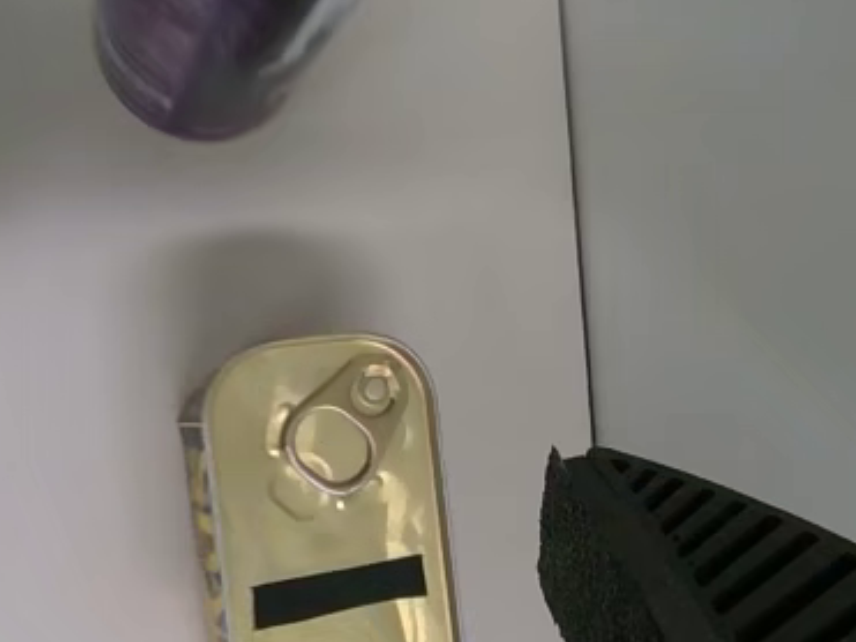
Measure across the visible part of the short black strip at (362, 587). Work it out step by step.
Real size ~ 3.7 cm
Endpoints: (256, 608), (423, 575)
Size in pixels = sqrt((423 - 256)**2 + (608 - 575)**2) = 170 px
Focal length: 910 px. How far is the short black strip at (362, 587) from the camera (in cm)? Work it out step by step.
Distance from the camera = focal length * real size / size in pixels = 910 * 3.7 / 170 = 19.8 cm
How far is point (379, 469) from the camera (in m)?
0.193
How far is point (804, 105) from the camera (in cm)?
21.0
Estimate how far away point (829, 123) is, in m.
0.204
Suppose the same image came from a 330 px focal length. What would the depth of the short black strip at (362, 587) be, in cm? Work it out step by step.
Distance from the camera = focal length * real size / size in pixels = 330 * 3.7 / 170 = 7.2 cm
